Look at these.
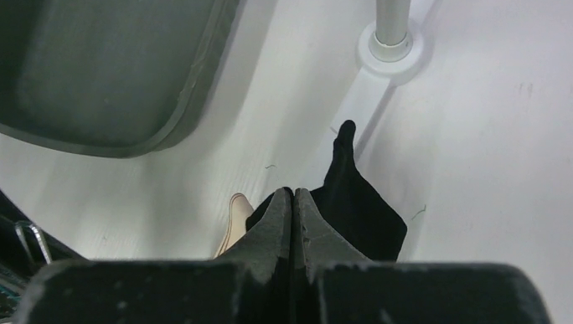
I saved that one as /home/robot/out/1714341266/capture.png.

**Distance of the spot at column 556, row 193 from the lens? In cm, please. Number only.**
28

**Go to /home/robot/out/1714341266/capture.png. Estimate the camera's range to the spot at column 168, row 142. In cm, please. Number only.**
34

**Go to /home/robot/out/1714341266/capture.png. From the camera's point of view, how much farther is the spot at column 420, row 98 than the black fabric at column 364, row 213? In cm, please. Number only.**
4

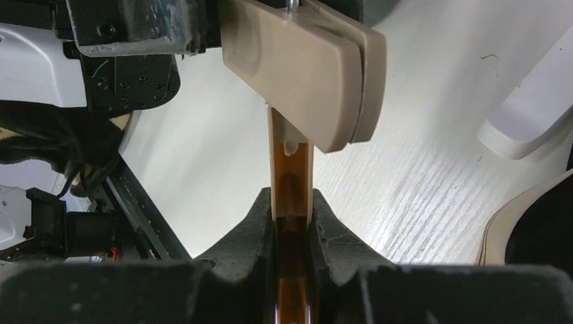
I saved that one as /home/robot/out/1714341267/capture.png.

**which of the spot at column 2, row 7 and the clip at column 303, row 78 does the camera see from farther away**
spot at column 2, row 7

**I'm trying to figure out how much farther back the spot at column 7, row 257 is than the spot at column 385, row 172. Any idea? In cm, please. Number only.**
17

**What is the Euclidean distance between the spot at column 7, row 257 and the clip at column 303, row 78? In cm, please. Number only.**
51

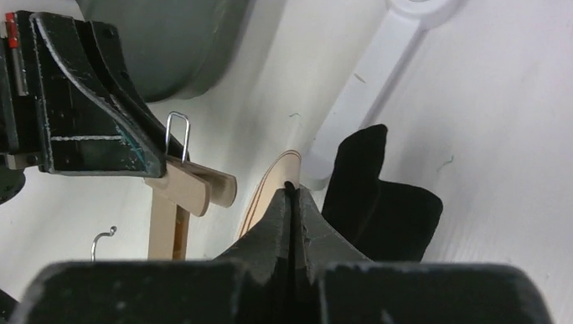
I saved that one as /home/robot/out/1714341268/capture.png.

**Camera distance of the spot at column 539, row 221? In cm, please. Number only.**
26

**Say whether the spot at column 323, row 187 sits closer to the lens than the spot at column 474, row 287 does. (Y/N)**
N

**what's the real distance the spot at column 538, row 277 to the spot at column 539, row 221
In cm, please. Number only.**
4

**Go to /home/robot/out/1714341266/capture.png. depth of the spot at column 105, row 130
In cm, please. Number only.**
37

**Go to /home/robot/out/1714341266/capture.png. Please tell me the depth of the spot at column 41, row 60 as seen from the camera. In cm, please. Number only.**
40

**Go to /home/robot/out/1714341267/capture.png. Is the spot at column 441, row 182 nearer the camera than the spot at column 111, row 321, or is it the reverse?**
spot at column 111, row 321

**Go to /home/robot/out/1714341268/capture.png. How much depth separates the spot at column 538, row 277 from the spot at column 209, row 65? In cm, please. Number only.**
5

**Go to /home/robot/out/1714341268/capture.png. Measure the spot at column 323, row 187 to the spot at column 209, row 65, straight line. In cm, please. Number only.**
14

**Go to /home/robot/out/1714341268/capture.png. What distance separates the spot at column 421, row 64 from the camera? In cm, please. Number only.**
30

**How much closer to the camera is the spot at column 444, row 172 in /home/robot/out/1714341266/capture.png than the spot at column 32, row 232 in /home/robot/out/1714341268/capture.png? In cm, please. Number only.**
13

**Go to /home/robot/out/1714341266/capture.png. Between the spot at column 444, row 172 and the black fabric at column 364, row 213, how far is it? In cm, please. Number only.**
9

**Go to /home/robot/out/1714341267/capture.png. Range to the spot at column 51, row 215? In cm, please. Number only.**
47

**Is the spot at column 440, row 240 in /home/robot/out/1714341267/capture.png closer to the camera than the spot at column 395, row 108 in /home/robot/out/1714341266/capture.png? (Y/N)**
Y

